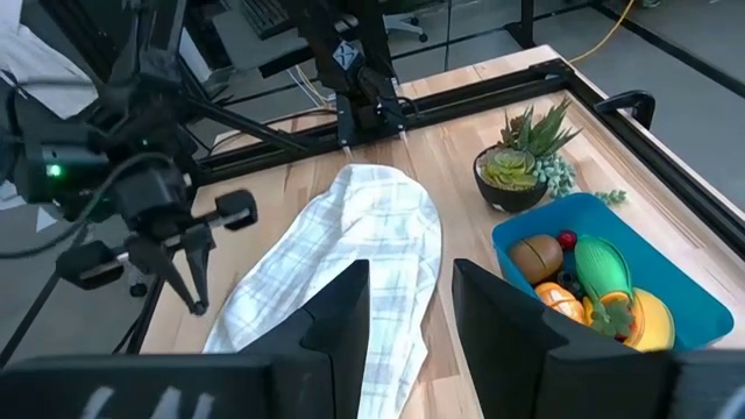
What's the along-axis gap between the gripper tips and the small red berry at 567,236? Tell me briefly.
About 31.1 cm, forward only.
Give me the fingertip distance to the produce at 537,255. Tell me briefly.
34.3 cm.
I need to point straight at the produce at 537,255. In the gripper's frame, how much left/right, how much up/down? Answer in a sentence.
You'd move 15.9 cm right and 13.5 cm down.
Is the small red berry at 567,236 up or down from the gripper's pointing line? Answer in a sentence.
Move the gripper down.
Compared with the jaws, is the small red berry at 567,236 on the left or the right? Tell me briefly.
Right!
